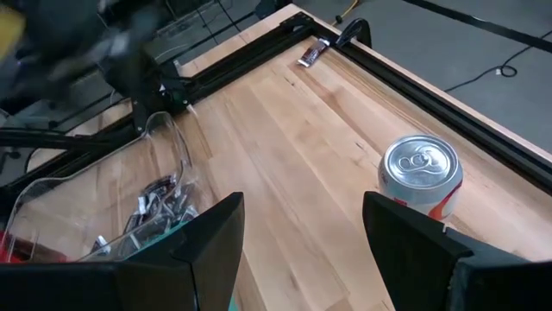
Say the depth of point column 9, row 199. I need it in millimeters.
558 mm.
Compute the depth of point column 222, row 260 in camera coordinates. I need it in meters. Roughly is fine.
0.08 m.
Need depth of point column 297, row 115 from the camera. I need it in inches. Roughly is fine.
19 in.
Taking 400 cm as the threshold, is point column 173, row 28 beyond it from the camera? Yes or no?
No.
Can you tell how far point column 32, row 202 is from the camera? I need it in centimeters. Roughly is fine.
56 cm.
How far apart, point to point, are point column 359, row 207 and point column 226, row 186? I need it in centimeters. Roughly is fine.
20 cm.
